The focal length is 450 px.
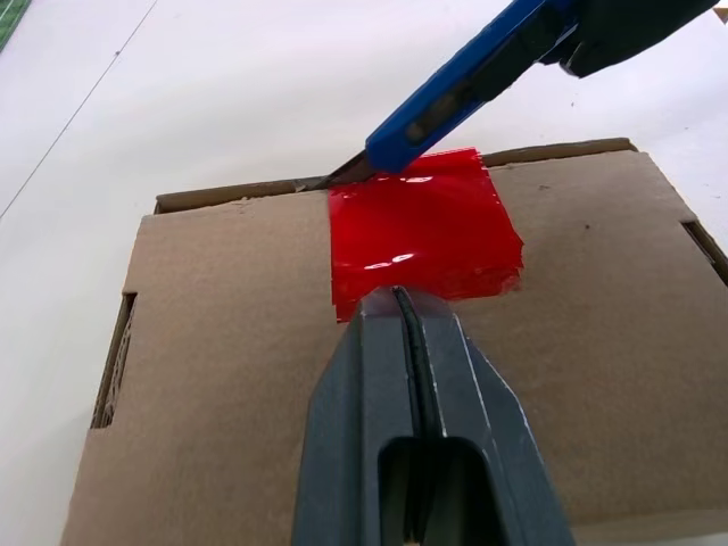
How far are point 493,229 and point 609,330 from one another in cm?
3.7

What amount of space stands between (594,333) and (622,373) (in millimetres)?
10

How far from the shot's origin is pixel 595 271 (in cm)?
11.3

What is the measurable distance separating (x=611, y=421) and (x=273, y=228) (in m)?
0.09

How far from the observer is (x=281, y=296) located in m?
0.11

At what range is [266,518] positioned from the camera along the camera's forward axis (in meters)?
0.08

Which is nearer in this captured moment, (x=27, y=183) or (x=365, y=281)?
(x=365, y=281)

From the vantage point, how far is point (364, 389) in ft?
0.20

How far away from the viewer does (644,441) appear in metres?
0.09

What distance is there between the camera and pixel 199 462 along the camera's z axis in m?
0.09

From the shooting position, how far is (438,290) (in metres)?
0.11

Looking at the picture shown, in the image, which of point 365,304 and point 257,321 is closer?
point 365,304

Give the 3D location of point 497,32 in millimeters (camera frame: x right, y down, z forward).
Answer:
(34, -62, 113)

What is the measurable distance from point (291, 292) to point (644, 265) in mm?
90

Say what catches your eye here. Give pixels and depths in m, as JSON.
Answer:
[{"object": "red tape", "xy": [423, 233], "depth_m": 0.119}, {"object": "blue cutter", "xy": [455, 96], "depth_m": 0.121}]

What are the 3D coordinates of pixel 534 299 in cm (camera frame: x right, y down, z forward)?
(4.2, 0.6, 11.0)

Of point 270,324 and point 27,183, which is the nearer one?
point 270,324

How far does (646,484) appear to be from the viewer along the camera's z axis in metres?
0.08
